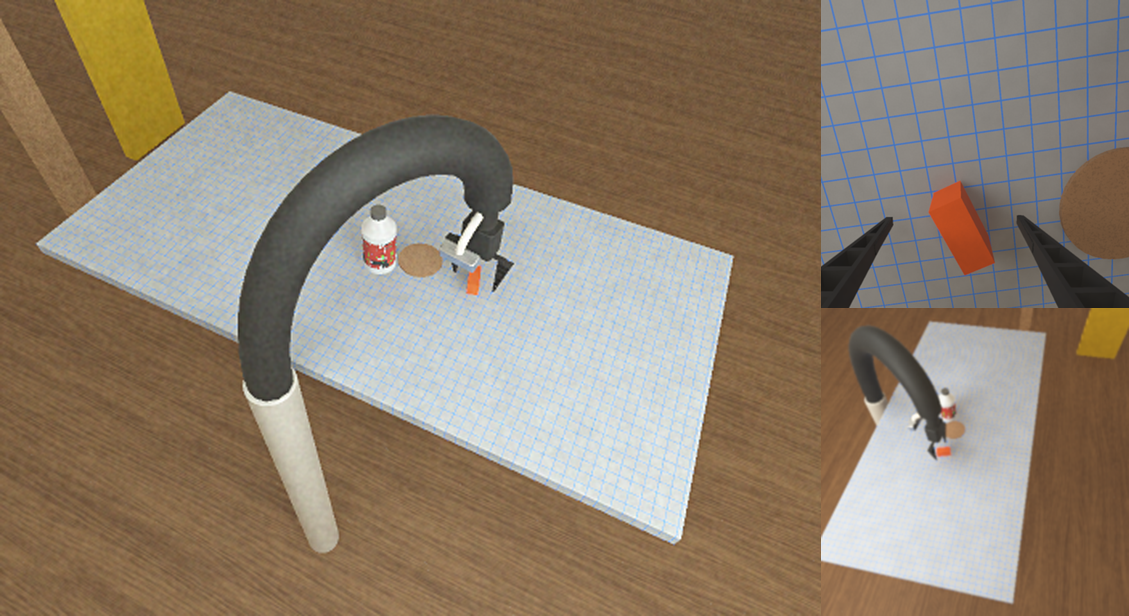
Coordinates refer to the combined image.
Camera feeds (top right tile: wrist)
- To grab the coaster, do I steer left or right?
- Right
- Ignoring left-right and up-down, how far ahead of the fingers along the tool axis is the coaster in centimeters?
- Approx. 1.9 centimeters
